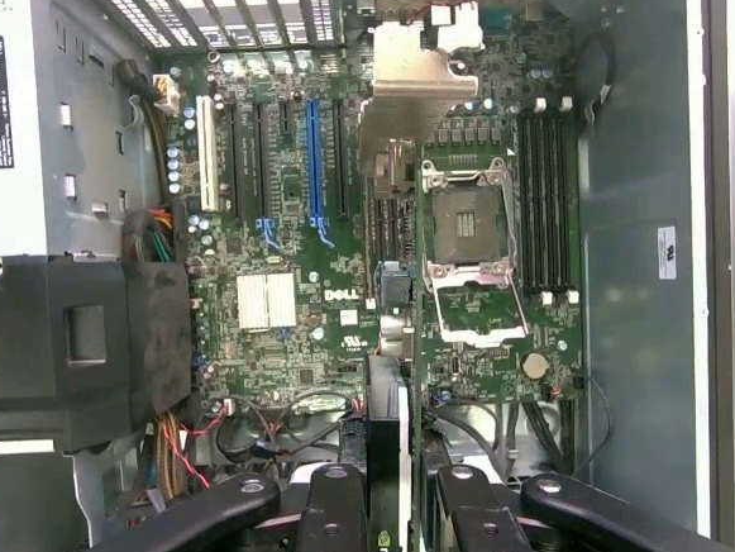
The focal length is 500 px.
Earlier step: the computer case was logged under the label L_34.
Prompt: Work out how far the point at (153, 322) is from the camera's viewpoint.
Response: 307 millimetres.

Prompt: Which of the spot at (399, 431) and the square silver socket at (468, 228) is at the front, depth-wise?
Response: The spot at (399, 431).

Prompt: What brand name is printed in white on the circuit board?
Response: DELL

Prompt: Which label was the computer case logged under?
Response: L_34

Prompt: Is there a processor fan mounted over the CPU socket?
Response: No, the socket is uncovered.

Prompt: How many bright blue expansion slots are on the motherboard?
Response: One

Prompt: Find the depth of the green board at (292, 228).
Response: 391 millimetres.

